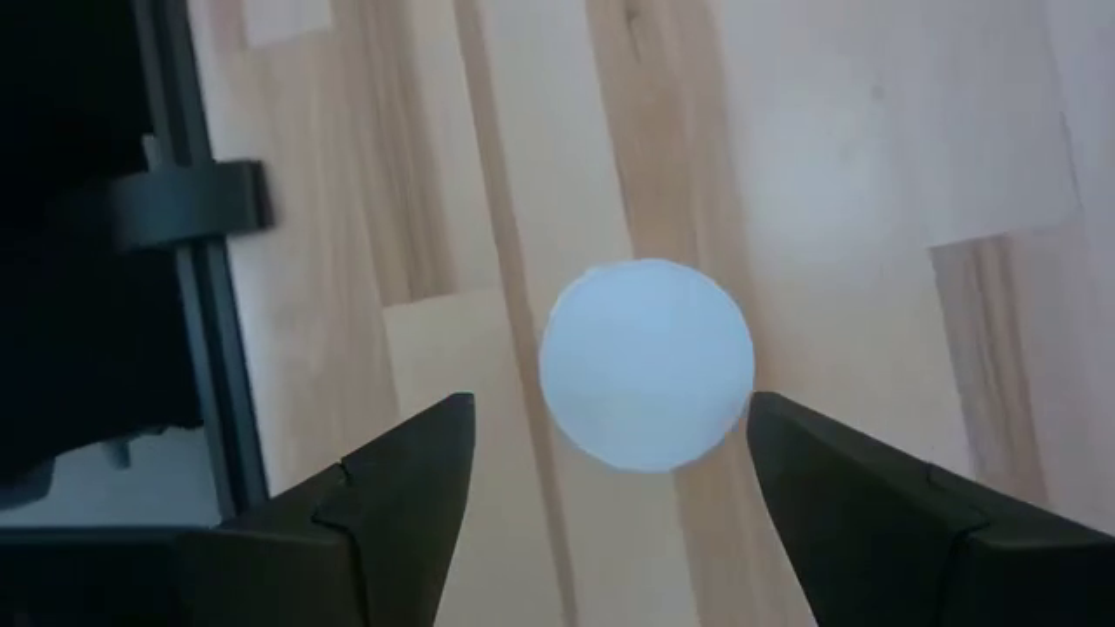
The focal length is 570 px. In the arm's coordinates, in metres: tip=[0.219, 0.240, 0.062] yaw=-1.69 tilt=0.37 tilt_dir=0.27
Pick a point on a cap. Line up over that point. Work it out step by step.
Cap: pixel (647, 364)
Where the gripper would land: (615, 402)
Error right in the image ≈ 0.006 m
Error up in the image ≈ 0.008 m
Image right, in the arm's axes = (cos(yaw), sin(yaw)) = (cos(-1.69), sin(-1.69)) = (-0.119, -0.993)
Image up, in the arm's axes = (-sin(yaw), cos(yaw)) = (0.993, -0.119)
Move = error right × image right + error up × image up = 0.006 × (-0.119, -0.993) + 0.008 × (0.993, -0.119) = (0.007, -0.007) m
New position = tip + move = (0.219, 0.240) + (0.007, -0.007) = (0.226, 0.233) m
Length of the move = √(0.007² + (-0.007)²) = 0.010 m
Already lined up (within 0.02 m)? 0.010 < 0.02, so yes
